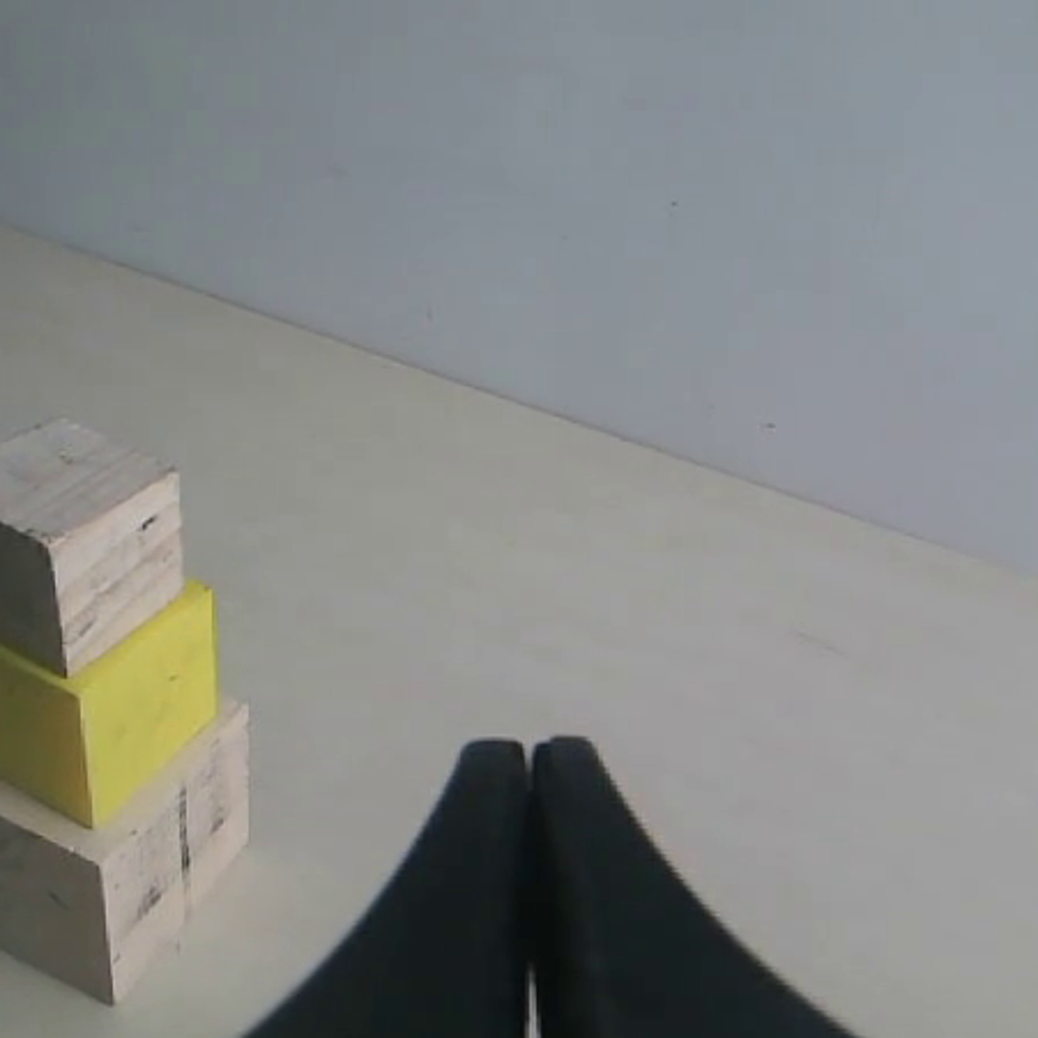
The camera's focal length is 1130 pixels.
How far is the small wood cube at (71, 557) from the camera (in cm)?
33.5
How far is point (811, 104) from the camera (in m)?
0.615
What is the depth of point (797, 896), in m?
0.479
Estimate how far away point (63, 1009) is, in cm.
39.5
